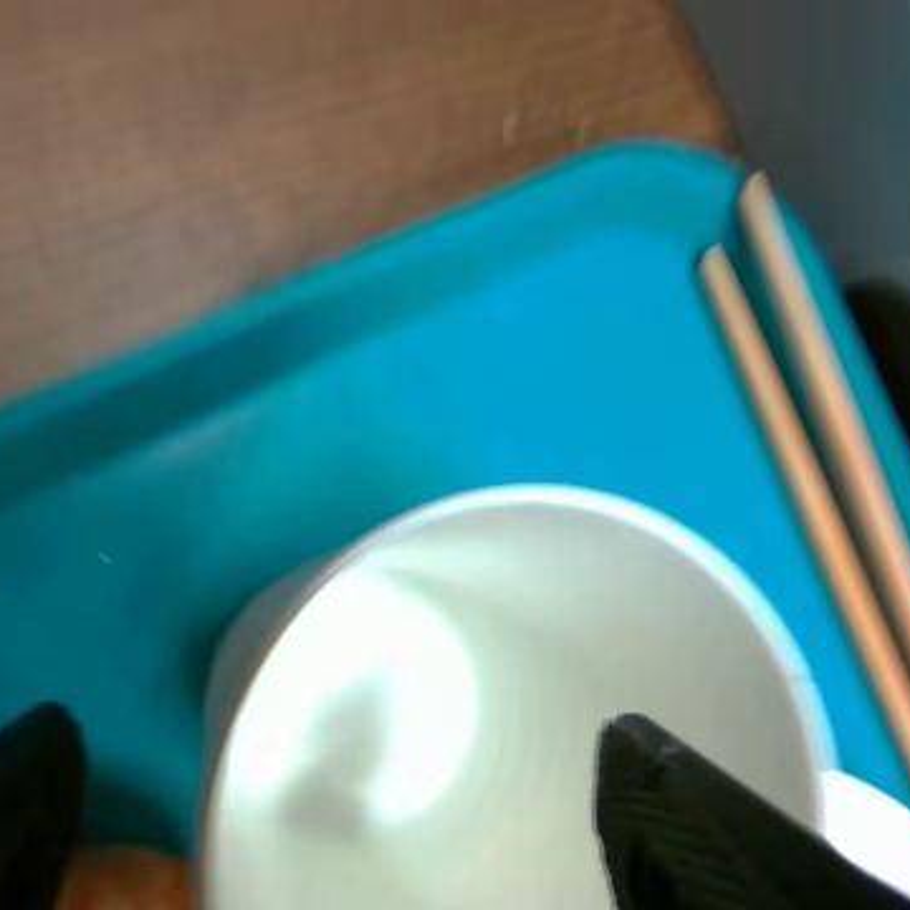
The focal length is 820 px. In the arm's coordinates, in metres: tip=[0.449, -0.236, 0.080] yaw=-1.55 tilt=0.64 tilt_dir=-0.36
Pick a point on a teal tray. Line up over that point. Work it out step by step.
Teal tray: pixel (41, 554)
Where the gripper would land: (256, 685)
Offset right in the picture ~ -0.040 m
Offset up in the picture ~ 0.023 m
Picture right, in the arm's axes = (cos(yaw), sin(yaw)) = (cos(-1.55), sin(-1.55)) = (0.021, -1.000)
Picture up, in the arm's axes = (-sin(yaw), cos(yaw)) = (1.000, 0.021)
Move = offset right * picture right + offset up * picture up = -0.040 * (0.021, -1.000) + 0.023 * (1.000, 0.021) = (0.022, 0.040) m
Goal = tip + move = (0.449, -0.236) + (0.022, 0.040) = (0.471, -0.196) m
Distance to move = sqrt(0.022**2 + 0.040**2) = 0.046 m
Already lined up (within 0.02 m)? 0.046 >= 0.02, so no
